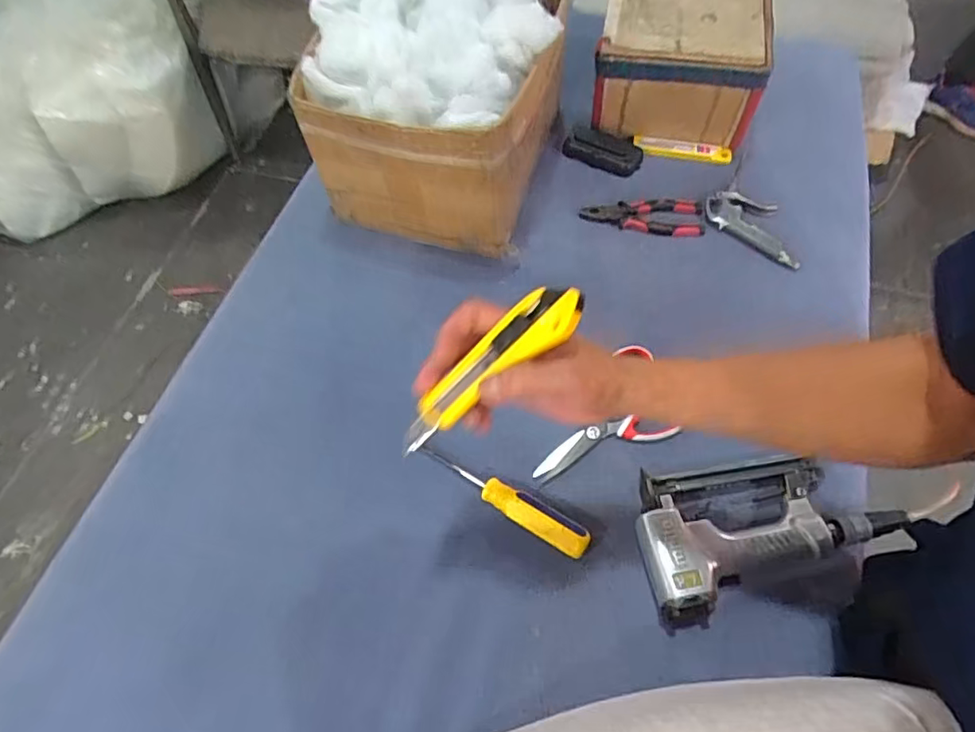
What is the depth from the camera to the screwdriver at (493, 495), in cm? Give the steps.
Opposite edges: (423, 446), (588, 549)
True size across the view ≈ 19.4 cm
Apparent size = √((588 - 423)² + (549 - 446)²) = 195 px
Focal length ≈ 580 px
Depth = focal length × true size / apparent size = 580 × 19.4 / 195 = 57.7 cm
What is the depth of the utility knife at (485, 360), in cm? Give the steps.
Opposite edges: (408, 431), (584, 297)
True size across the view ≈ 14.7 cm
Apparent size = √((584 - 408)² + (431 - 297)²) = 221 px
Depth = focal length × true size / apparent size = 580 × 14.7 / 221 = 38.6 cm
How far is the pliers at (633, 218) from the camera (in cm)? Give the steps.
Opposite edges: (578, 215), (703, 215)
True size across the view ≈ 16.0 cm
Apparent size = 703 - 578 = 125 px
Depth = focal length × true size / apparent size = 580 × 16.0 / 125 = 74.2 cm
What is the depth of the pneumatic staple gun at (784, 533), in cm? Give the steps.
Opposite edges: (652, 598), (906, 513)
True size across the view ≈ 25.3 cm
Apparent size = √((906 - 652)² + (598 - 513)²) = 268 px
Depth = focal length × true size / apparent size = 580 × 25.3 / 268 = 54.8 cm
